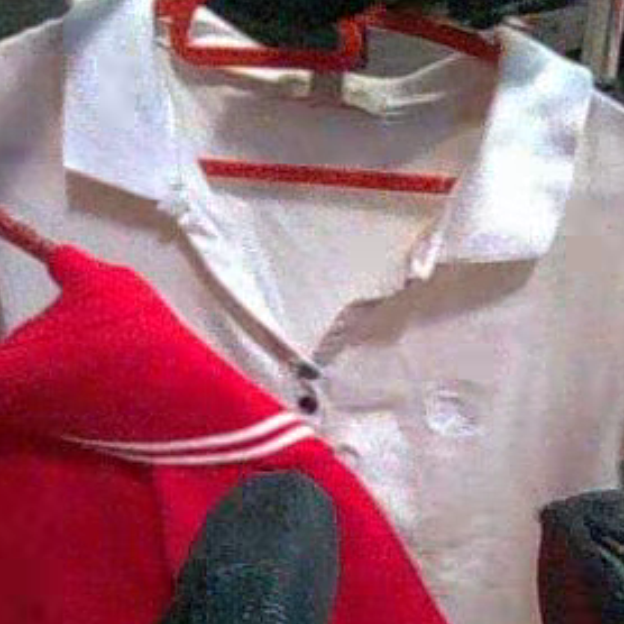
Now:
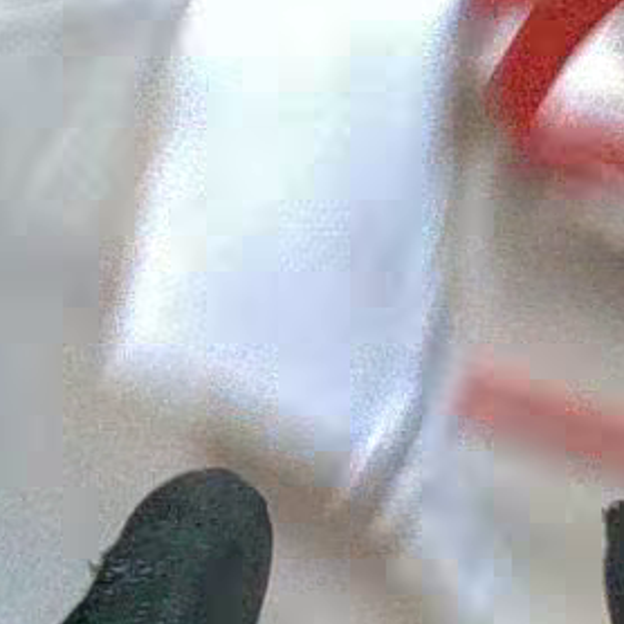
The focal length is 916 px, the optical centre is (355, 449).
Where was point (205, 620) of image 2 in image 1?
on the gripper
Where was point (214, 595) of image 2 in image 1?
on the gripper
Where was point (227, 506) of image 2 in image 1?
on the gripper
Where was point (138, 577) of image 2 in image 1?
on the gripper
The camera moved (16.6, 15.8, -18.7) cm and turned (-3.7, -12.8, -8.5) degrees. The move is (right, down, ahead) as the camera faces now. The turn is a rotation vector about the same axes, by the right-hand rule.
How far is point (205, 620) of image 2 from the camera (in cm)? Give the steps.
Same point in image 1: it moves with the camera, so can't triangulate
Depth: about 7.1 cm
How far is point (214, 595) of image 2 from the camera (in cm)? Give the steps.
Same point in image 1: it moves with the camera, so can't triangulate
Depth: about 7.5 cm
